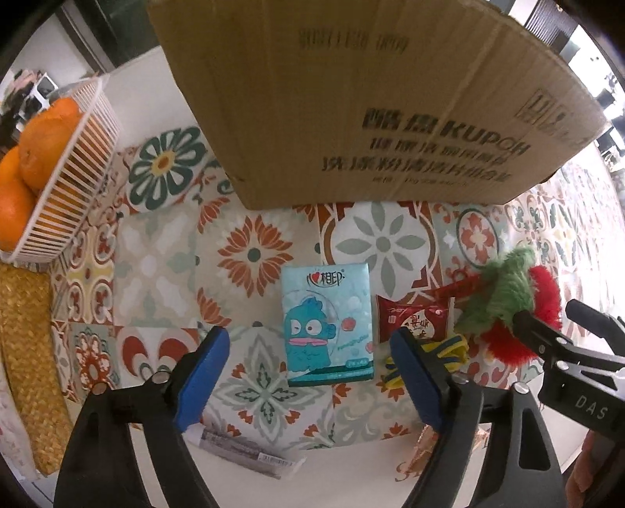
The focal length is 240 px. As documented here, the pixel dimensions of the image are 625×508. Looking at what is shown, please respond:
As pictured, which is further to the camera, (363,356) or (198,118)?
(363,356)

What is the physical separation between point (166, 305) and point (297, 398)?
121 millimetres

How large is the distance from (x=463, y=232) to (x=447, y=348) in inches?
4.09

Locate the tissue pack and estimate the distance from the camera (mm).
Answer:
(327, 324), 131 mm

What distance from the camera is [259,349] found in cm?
15.7

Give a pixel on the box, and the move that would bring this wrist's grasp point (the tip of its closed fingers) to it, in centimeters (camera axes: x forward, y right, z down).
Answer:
(352,106), offset (-5.7, 1.6, -9.4)

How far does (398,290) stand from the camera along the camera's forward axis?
0.163 m

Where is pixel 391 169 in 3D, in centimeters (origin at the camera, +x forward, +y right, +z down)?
(12.2, 4.6, -5.4)

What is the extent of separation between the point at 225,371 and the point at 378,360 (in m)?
0.109

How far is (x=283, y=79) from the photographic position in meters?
0.060

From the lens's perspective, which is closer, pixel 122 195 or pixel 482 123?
pixel 482 123

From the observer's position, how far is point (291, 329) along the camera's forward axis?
132mm

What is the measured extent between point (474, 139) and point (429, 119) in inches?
1.26

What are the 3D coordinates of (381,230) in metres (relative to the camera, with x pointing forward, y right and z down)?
(0.171, 0.053, -0.026)

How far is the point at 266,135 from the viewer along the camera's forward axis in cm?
8.9

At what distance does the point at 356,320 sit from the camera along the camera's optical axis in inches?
5.22

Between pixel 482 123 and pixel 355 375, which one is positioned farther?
pixel 355 375

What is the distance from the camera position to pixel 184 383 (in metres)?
0.067

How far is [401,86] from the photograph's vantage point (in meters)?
0.062
